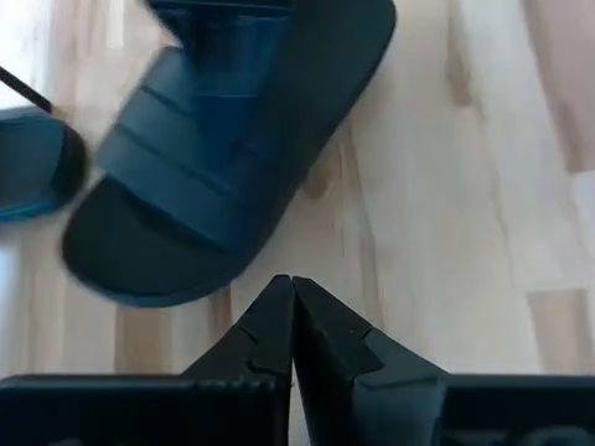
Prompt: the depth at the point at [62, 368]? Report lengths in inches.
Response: 10.7 in

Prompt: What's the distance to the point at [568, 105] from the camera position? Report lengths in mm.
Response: 273 mm

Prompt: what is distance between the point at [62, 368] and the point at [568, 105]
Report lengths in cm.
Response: 38.7 cm

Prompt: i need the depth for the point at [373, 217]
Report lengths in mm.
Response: 271 mm

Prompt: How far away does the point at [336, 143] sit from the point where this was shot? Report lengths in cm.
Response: 28.7 cm

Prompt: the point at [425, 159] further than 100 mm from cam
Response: Yes

